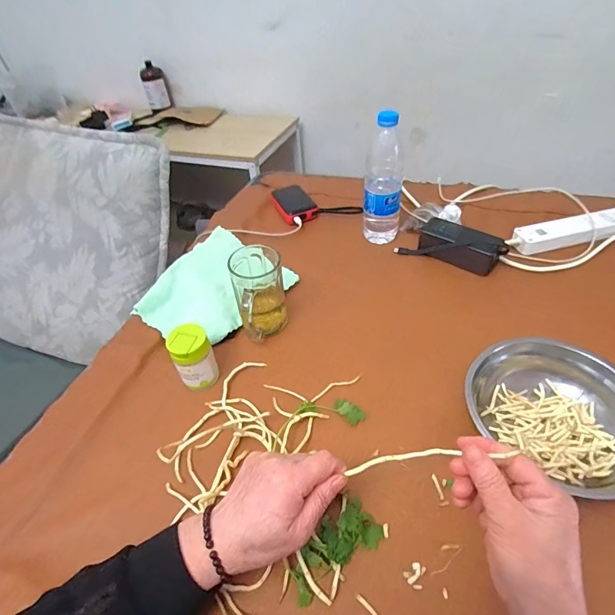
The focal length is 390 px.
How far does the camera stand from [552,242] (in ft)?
2.174

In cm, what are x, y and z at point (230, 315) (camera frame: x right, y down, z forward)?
(-11.7, 1.3, 59.0)

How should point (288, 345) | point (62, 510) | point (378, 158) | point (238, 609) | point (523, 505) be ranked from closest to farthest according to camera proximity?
point (523, 505) < point (238, 609) < point (62, 510) < point (288, 345) < point (378, 158)

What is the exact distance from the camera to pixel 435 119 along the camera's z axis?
110.7 centimetres

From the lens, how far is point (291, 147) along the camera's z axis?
122.2 centimetres

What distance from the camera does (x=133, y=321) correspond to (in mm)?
596

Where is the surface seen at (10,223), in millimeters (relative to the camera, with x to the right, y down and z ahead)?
(-796, -225, 1042)

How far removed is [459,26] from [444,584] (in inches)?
46.01

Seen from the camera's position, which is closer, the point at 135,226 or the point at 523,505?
the point at 523,505

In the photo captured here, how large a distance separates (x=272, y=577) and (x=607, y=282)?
2.112ft

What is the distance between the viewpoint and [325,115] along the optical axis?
3.932 feet

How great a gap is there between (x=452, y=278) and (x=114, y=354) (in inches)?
21.43

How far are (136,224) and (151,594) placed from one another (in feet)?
2.740

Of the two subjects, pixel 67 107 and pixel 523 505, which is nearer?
pixel 523 505

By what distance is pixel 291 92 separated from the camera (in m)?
1.211

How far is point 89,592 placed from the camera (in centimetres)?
28.6

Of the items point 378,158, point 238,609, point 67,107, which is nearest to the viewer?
point 238,609

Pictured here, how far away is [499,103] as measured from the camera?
1065 millimetres

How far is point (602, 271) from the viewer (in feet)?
2.088

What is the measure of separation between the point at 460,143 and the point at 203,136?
2.497ft

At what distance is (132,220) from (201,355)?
0.610 m

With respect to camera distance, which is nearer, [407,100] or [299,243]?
[299,243]

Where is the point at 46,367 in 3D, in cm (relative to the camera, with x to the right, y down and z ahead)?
(-76.2, 17.5, 113.7)
